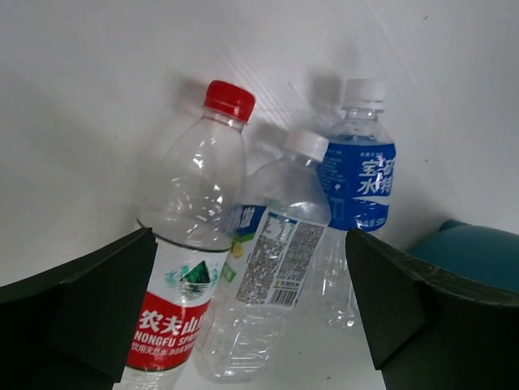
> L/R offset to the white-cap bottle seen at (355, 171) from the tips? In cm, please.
right by 7.5
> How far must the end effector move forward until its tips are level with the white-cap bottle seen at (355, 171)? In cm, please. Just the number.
8.2
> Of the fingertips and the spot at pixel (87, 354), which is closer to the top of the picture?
the fingertips
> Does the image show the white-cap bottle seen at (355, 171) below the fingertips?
no
